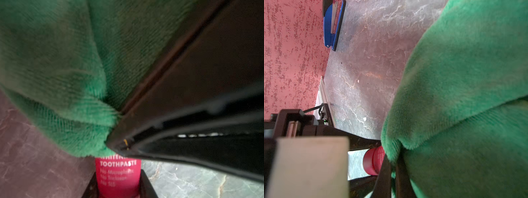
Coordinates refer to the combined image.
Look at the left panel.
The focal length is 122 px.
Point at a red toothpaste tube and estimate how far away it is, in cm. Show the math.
Position in the image: (117, 168)
Endpoints: (98, 185), (139, 185)
Span in pixels = 139 - 98 = 41 px
Physical span ≈ 2.6 cm
Distance from the camera = focal length · physical span / span in pixels = 122 · 2.6 / 41 = 7.7 cm
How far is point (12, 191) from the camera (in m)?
0.095
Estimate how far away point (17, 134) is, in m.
0.090
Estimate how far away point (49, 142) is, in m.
0.092
